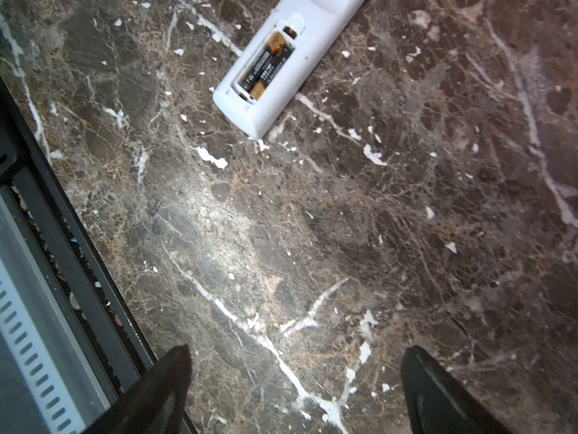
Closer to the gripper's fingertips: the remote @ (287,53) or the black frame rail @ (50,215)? the remote
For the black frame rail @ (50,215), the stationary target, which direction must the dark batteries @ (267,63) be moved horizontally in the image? left
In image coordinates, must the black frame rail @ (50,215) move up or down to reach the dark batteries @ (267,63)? up
